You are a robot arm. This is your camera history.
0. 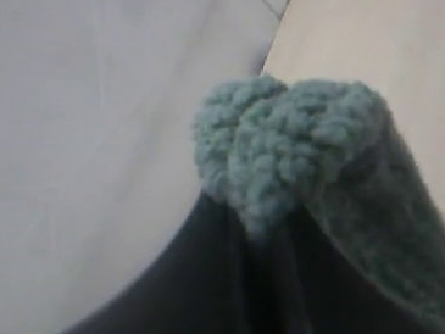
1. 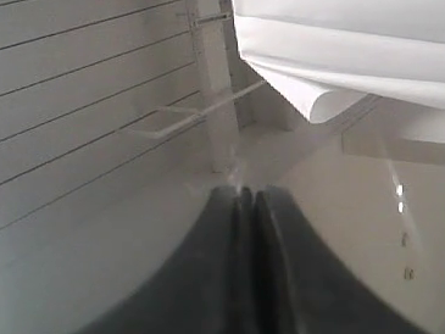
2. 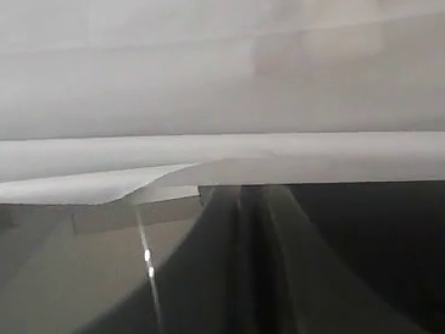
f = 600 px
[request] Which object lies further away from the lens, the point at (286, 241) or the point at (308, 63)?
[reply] the point at (308, 63)
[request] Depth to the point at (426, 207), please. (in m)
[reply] 0.750 m
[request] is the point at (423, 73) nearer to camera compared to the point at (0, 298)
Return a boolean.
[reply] true
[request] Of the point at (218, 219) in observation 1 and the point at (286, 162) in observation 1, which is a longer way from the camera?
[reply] the point at (286, 162) in observation 1
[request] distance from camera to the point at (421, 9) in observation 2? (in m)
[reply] 0.562 m
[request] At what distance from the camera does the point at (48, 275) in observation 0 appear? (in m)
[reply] 0.606 m
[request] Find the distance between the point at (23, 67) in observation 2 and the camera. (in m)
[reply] 0.703 m
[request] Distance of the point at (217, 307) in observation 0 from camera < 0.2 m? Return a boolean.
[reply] true
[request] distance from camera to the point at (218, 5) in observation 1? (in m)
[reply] 3.443 m
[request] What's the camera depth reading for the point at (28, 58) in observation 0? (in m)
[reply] 0.600 m
